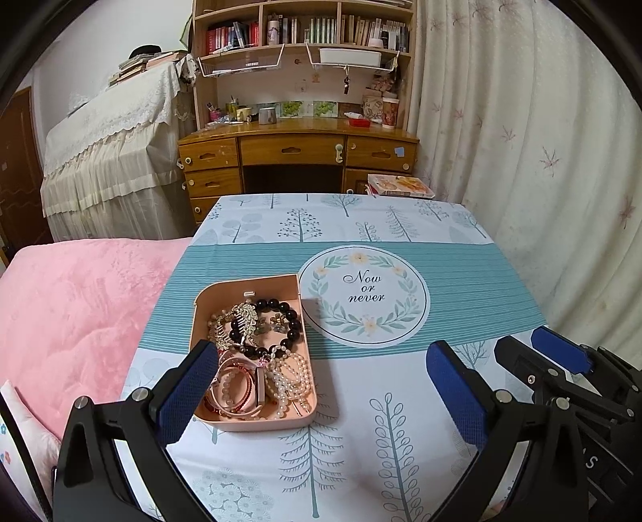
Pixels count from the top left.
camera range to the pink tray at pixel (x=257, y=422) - 18cm
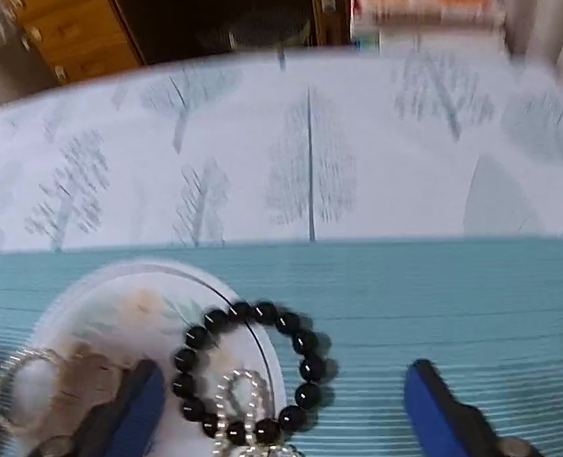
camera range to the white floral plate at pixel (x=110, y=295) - 27cm
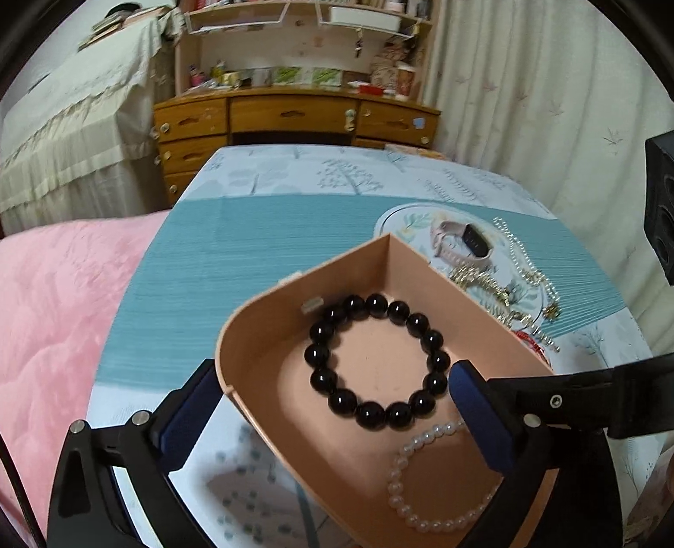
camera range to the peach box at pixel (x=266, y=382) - 13cm
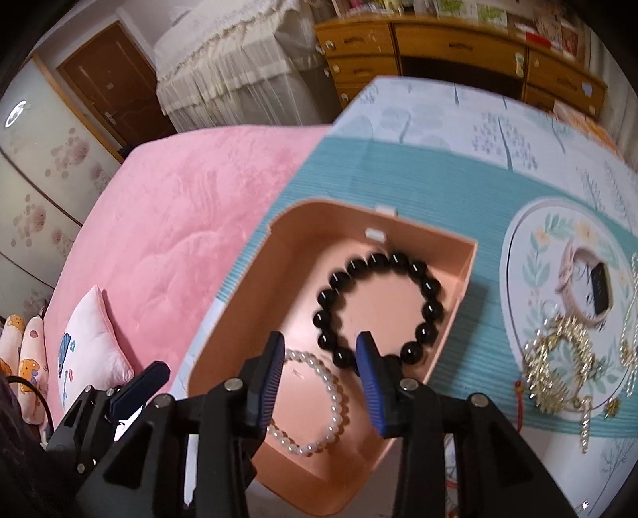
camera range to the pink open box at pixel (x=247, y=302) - 17cm
